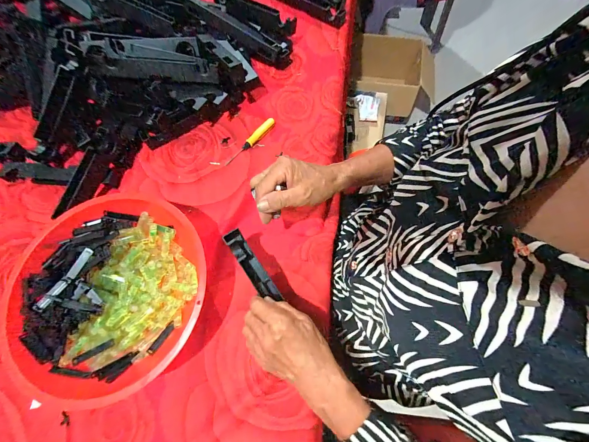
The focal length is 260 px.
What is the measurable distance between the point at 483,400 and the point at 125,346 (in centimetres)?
38.7

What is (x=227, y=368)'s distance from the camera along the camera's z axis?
0.35m

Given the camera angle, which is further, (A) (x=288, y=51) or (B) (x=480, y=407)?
(A) (x=288, y=51)

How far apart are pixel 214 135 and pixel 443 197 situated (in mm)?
409

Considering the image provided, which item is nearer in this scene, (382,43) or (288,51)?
(288,51)

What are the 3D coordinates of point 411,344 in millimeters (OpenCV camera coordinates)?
(97, 103, 219)

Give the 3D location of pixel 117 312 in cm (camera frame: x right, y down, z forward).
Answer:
(-23.6, 12.2, 34.9)

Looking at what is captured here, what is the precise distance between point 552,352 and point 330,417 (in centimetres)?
20.1

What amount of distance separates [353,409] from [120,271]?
13.44 inches

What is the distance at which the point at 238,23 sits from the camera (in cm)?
51.1

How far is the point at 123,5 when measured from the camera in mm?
468

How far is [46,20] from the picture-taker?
58.4 cm

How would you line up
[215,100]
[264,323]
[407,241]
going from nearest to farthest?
[407,241], [264,323], [215,100]

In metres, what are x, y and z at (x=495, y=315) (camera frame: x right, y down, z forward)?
(0.128, 0.060, 0.167)

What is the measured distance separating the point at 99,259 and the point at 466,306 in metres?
0.42

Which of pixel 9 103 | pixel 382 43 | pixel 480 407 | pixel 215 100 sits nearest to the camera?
pixel 480 407

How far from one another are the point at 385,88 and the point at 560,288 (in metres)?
0.96

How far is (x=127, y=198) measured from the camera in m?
0.36

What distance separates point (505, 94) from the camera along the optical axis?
0.22 m

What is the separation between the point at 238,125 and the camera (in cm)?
50.7

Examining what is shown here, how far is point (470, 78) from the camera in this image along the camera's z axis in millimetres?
1777

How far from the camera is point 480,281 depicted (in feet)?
0.58

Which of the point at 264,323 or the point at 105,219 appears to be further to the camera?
the point at 105,219
